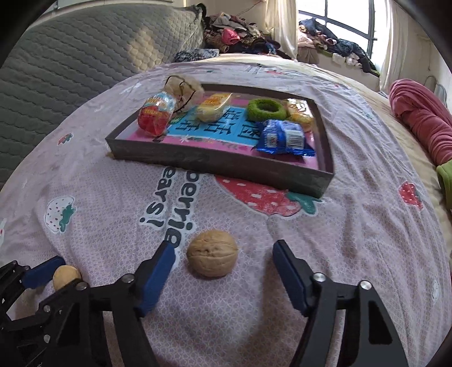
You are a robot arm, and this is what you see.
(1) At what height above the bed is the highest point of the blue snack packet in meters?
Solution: 0.04 m
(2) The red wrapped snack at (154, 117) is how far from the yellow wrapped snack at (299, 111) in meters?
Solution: 0.22 m
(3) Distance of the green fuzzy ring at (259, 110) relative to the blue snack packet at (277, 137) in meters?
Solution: 0.08 m
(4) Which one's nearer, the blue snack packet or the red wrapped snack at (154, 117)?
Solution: The blue snack packet
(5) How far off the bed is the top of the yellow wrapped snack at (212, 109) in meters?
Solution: 0.05 m
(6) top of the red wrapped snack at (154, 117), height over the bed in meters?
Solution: 0.07 m
